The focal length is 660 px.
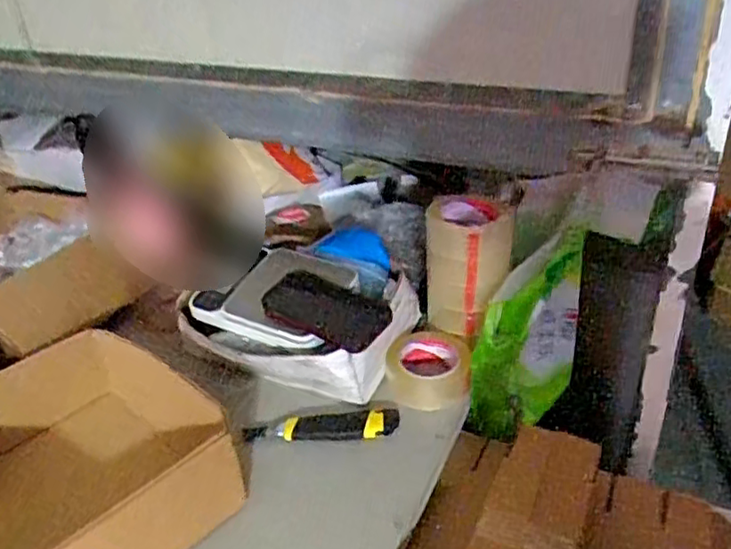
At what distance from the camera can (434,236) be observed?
0.833 meters

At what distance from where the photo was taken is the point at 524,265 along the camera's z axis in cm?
81.7

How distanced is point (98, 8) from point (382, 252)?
63.2 centimetres

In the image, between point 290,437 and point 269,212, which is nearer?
point 290,437

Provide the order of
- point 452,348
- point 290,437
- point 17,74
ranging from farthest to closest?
1. point 17,74
2. point 452,348
3. point 290,437

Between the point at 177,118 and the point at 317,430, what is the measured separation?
0.608 m

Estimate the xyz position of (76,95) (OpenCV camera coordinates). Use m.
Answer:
(-0.514, -0.317, 1.191)

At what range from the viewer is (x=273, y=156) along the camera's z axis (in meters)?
1.384

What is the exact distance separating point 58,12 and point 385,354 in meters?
0.845

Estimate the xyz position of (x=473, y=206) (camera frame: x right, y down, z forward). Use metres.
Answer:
(0.147, -0.093, 0.893)

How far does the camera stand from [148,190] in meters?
1.292

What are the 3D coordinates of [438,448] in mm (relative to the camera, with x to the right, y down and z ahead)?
(87, 207, 782)

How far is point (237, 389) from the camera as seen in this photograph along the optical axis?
3.064 ft

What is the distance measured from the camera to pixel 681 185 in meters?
0.739

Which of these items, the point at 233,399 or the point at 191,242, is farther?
the point at 191,242

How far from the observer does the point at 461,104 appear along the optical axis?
0.806 meters

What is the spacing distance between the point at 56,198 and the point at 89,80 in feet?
0.876

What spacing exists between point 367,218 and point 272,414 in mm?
404

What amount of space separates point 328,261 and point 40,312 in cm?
44.0

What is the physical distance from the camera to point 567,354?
3.136 ft

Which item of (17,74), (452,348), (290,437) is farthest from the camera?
(17,74)

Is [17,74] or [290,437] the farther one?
[17,74]

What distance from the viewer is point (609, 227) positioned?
2.554ft
